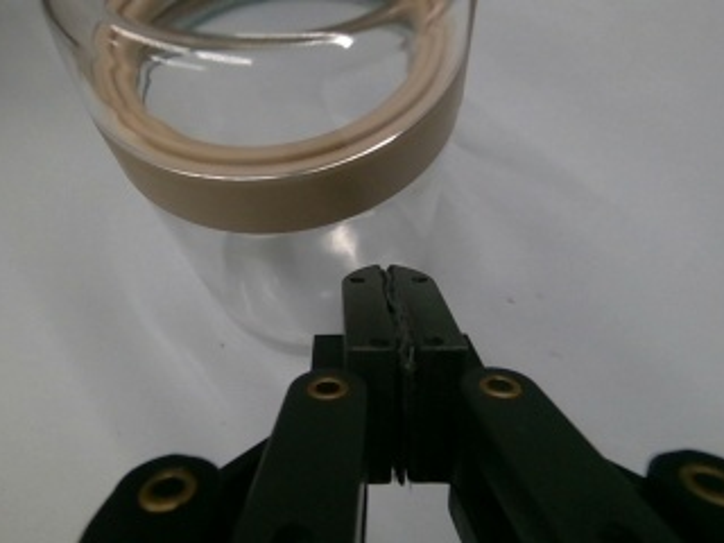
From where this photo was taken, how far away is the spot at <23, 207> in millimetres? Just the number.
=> 192
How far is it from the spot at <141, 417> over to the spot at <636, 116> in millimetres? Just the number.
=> 223
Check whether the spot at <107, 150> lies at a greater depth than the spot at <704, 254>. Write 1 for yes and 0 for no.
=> 1
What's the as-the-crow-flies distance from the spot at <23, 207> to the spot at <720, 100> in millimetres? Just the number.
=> 292
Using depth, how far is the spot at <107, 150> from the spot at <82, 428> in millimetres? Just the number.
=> 117
